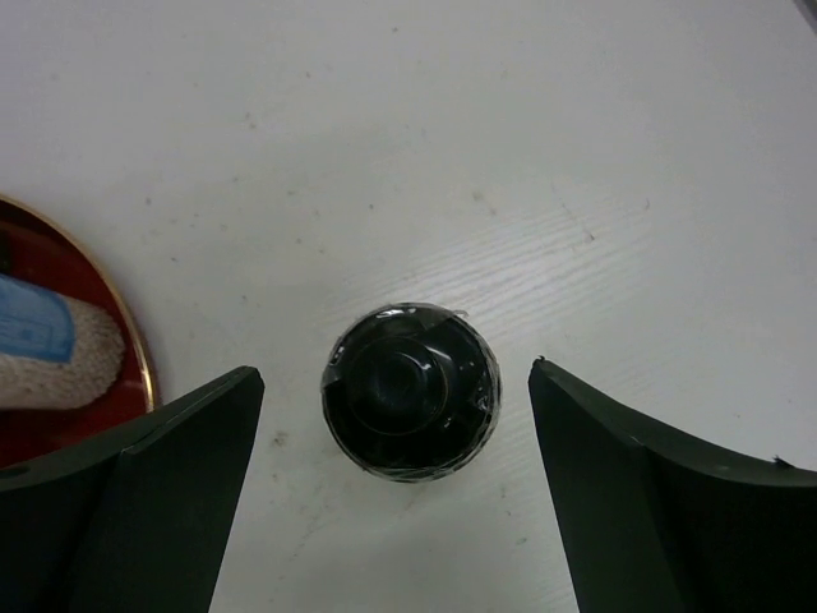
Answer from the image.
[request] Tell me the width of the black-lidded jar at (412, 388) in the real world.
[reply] 57 mm.
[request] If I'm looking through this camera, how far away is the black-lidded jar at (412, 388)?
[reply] 148 mm.
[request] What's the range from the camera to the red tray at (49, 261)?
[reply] 285 mm.
